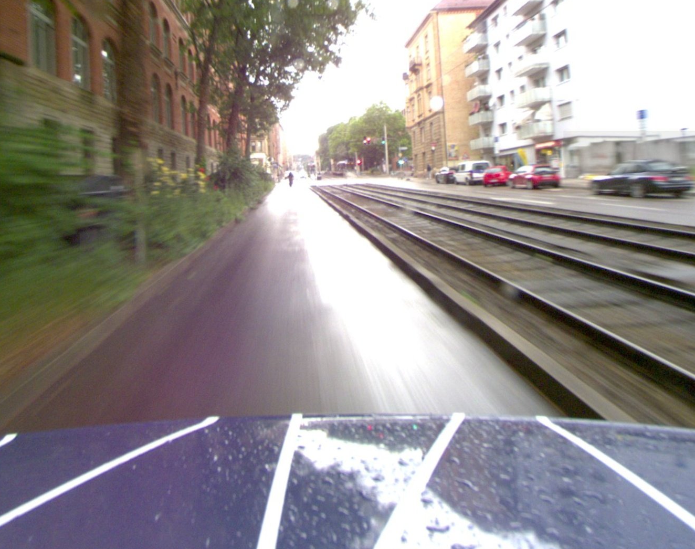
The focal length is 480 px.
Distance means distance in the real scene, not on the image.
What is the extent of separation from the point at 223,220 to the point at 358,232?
13.6ft

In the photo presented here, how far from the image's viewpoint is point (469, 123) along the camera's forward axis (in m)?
55.1

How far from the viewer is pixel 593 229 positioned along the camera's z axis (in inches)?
445

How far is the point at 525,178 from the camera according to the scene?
99.5ft

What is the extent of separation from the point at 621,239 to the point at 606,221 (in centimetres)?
301

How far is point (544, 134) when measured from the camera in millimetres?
39582

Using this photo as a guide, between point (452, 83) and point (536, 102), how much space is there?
1639 cm

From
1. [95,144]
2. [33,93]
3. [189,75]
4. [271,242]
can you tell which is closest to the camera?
[271,242]

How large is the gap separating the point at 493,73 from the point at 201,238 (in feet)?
151

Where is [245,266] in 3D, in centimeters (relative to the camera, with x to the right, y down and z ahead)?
(-186, -15, 858)

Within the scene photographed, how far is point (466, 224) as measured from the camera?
11559 millimetres

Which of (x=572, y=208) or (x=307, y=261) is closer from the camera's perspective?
(x=307, y=261)

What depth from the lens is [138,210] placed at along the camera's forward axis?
9293 mm

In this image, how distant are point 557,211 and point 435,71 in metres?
46.2

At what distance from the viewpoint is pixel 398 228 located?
11.6 metres

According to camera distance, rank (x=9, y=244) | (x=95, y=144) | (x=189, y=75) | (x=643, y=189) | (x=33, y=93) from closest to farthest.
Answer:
(x=9, y=244) < (x=33, y=93) < (x=95, y=144) < (x=643, y=189) < (x=189, y=75)

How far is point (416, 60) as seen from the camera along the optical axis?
5889cm

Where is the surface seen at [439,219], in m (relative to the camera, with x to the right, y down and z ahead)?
(2.46, -1.57, 13.49)

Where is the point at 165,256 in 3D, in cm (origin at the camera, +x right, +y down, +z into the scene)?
(-321, -30, 819)

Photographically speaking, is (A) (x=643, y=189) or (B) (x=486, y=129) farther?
(B) (x=486, y=129)

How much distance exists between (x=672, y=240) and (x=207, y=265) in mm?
8507

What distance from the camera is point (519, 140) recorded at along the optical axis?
43817 mm

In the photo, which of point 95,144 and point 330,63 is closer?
point 95,144
